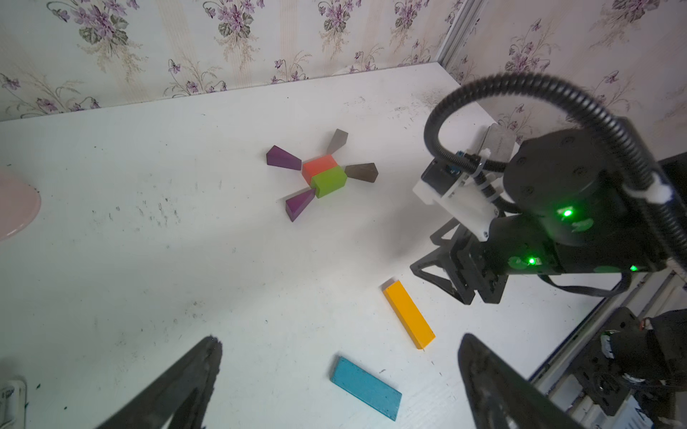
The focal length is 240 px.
forward fingertip travel left to the pinwheel near (323, 174) - 35.2 cm
lateral correction for the pinwheel near (323, 174) - Left
